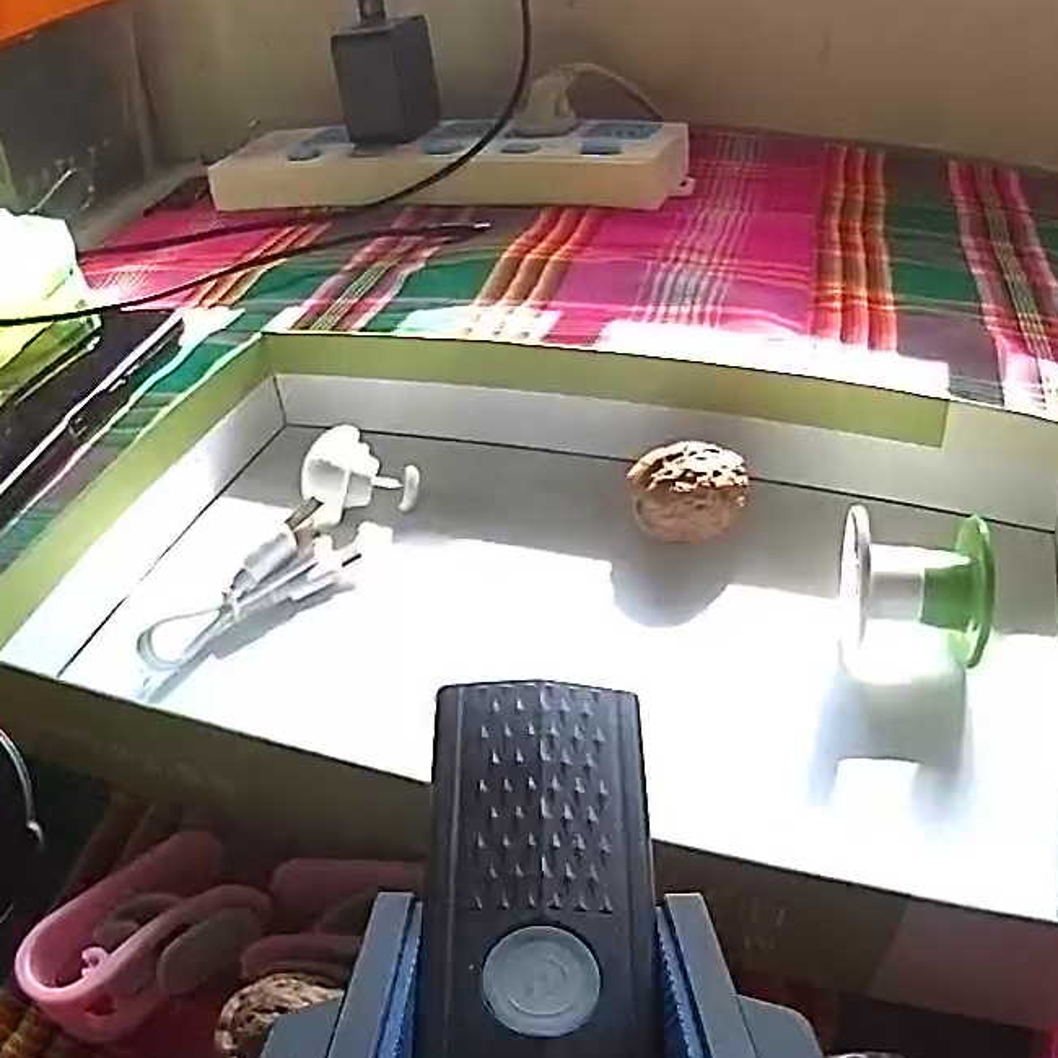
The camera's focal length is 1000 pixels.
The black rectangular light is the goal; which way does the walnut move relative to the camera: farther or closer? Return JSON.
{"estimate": "closer"}

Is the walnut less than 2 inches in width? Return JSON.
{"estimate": true}

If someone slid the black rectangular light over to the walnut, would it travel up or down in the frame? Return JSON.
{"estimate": "up"}

